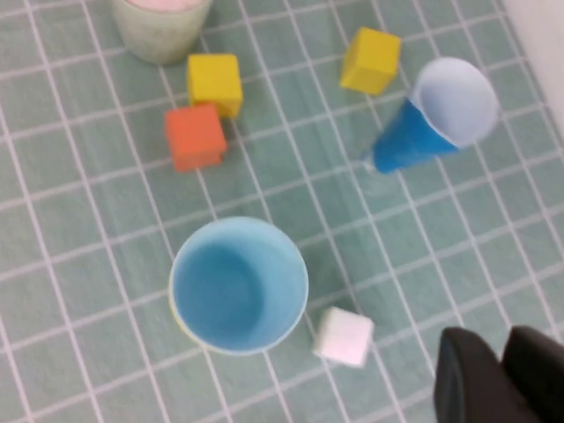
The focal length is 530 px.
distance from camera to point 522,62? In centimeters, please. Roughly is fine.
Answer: about 52 cm
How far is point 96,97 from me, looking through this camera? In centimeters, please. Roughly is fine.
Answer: about 41 cm
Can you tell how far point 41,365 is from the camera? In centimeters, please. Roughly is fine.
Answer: about 36 cm
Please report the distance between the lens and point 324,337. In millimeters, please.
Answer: about 384 mm
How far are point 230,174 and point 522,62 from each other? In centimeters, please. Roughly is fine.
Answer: about 31 cm
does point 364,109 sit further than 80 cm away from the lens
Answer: no
